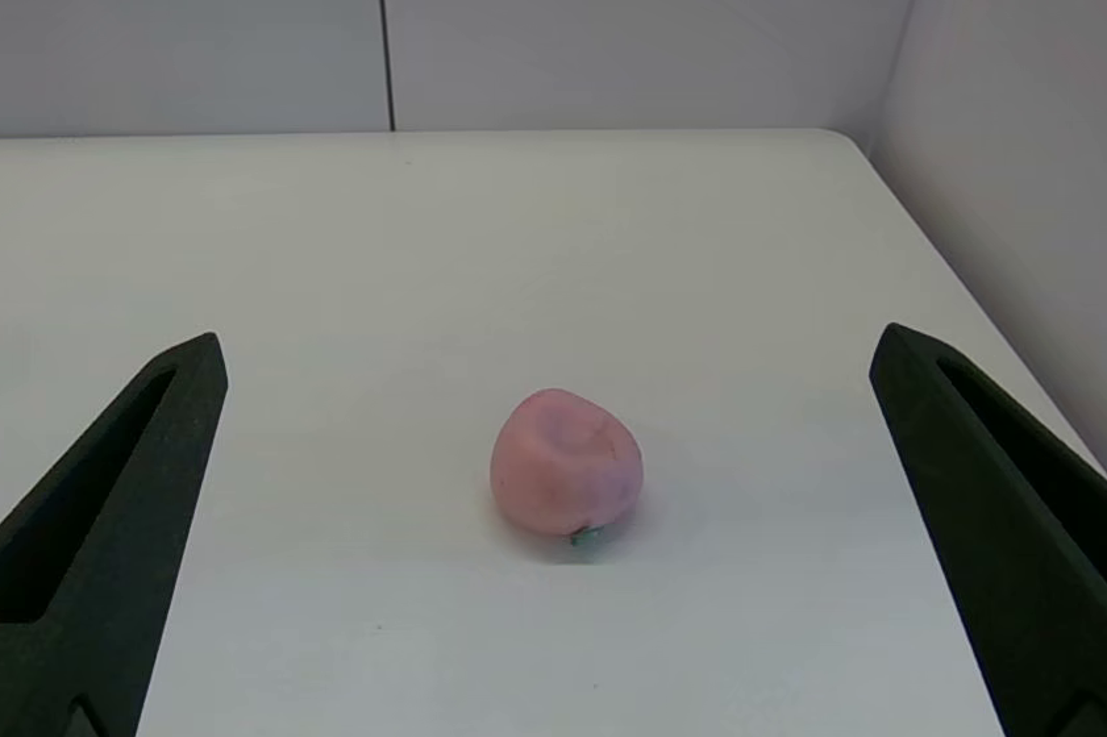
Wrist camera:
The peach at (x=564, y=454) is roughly 2.3 inches across.
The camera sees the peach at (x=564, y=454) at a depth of 12.5 inches.
